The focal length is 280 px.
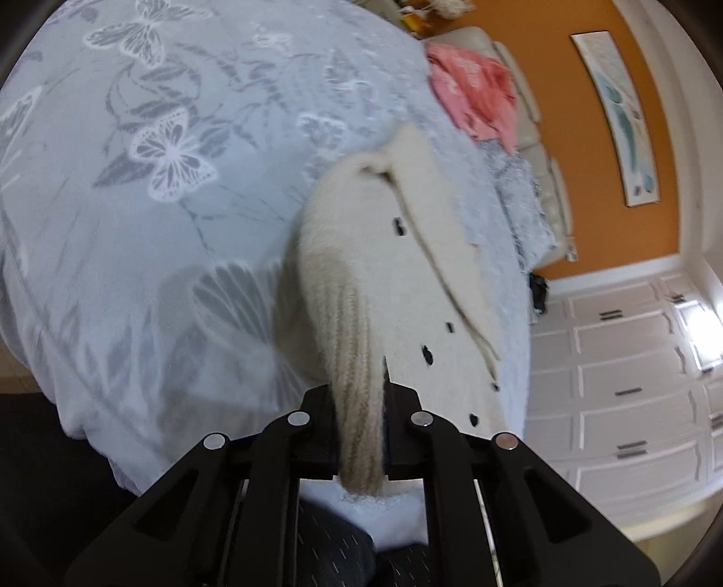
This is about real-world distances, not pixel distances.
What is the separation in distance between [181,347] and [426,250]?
279mm

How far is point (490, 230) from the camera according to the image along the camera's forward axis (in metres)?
0.851

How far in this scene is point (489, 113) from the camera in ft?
3.518

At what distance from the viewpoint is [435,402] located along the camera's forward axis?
264mm

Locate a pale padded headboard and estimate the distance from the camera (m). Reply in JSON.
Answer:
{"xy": [532, 117], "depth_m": 1.312}

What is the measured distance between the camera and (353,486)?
0.226ft

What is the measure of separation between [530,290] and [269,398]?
8.256 ft

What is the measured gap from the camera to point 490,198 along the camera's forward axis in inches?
40.97

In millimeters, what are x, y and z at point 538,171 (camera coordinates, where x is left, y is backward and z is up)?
(-1194, -1459, 819)

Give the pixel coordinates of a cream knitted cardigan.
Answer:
(406, 270)

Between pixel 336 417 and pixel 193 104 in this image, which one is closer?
pixel 336 417

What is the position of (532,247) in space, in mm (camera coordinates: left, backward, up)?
(-1050, -1447, 278)

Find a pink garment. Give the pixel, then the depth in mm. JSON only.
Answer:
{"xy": [475, 95], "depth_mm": 1014}

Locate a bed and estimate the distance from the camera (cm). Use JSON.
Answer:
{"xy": [135, 225], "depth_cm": 11.5}

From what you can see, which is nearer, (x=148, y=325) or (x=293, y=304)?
(x=148, y=325)

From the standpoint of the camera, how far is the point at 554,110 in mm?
1278

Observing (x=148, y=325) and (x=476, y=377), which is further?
(x=476, y=377)

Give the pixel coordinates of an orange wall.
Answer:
[587, 136]

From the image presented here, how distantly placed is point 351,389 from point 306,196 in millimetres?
182

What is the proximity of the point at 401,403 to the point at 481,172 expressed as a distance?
1.191 meters

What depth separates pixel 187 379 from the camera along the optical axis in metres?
0.130

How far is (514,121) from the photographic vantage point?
118.9 cm
